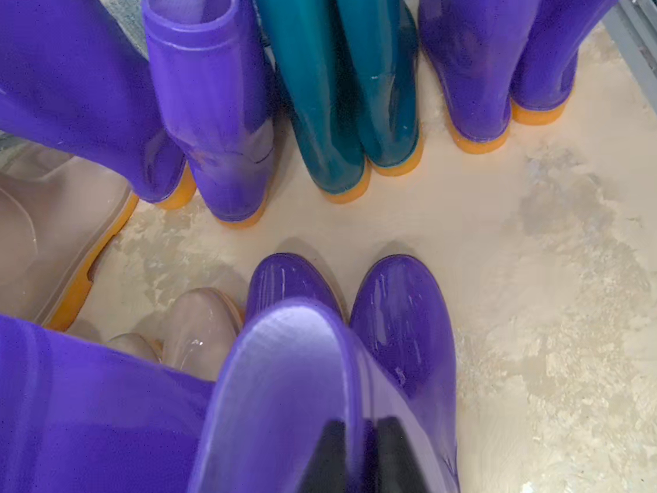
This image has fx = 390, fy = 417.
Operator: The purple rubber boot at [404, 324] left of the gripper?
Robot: No.
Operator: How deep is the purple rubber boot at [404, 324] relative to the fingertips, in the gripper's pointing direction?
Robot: Roughly 7.4 inches.
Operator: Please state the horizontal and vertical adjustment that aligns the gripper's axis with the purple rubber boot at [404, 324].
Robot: 1.3 inches to the right, then 4.8 inches down.
